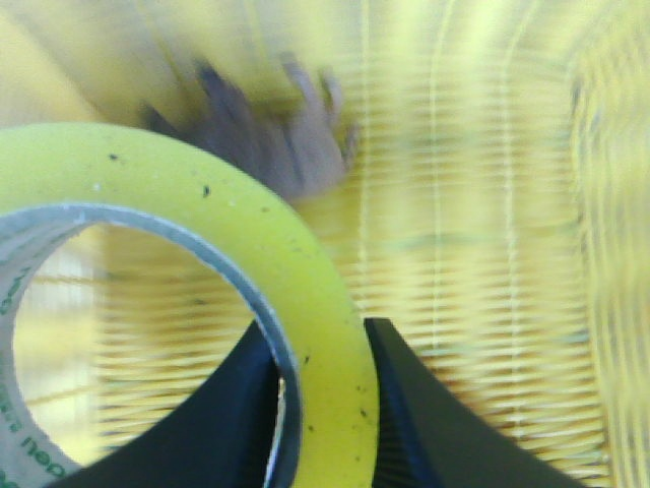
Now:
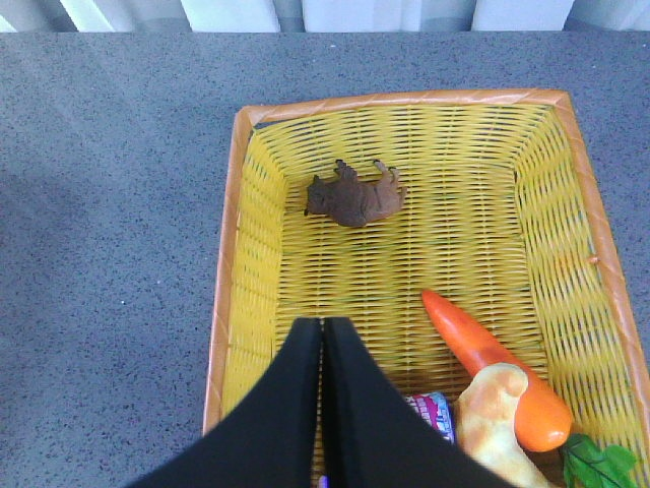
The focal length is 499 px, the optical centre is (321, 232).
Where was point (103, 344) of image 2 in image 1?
out of view
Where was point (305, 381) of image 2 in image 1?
on the gripper
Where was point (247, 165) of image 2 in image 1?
out of view
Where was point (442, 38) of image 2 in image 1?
out of view
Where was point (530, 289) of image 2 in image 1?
[590, 339]
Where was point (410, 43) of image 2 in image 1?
out of view
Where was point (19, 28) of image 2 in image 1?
out of view
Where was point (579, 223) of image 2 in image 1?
out of view
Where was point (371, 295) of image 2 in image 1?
hidden
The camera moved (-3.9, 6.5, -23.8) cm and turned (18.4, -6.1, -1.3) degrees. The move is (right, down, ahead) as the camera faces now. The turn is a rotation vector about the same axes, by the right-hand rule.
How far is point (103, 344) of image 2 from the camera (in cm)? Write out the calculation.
Same point in image 1: out of view, so can't triangulate
Estimated depth: about 42.9 cm
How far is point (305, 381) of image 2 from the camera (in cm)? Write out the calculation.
Same point in image 1: it moves with the camera, so can't triangulate
Estimated depth: about 8.4 cm
